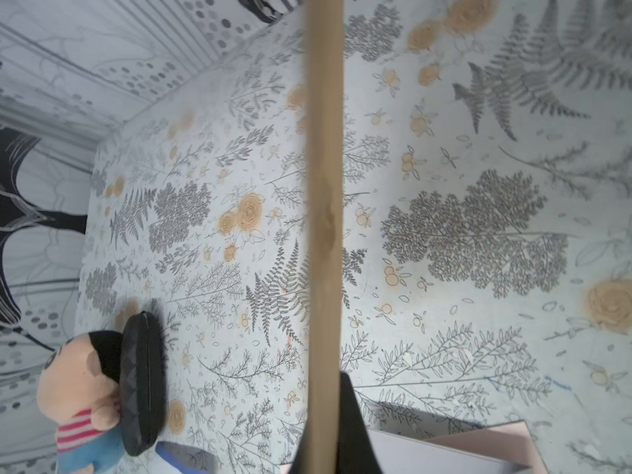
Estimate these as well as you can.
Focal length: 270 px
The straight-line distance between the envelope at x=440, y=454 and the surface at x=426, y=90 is 10.7 in.
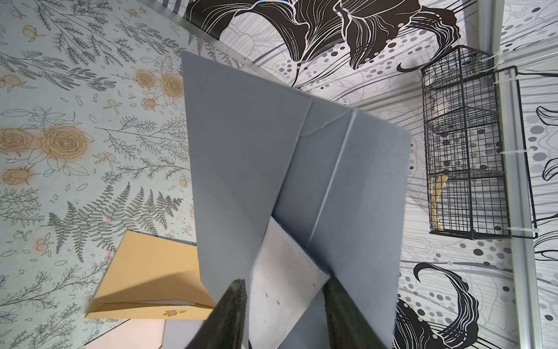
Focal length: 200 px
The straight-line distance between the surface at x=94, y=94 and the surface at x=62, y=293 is 9.9 in.
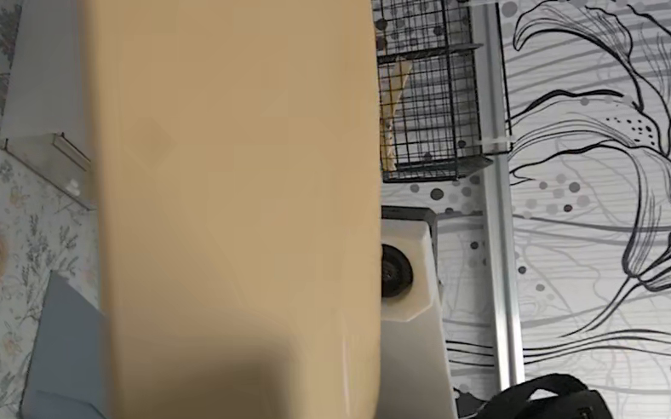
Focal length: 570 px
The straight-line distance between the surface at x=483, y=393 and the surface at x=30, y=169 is 23.5 in.
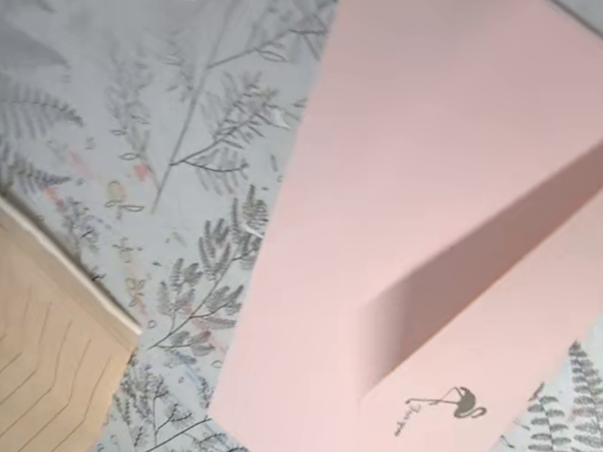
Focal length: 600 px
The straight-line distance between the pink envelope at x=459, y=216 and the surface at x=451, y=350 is 1.8 in.
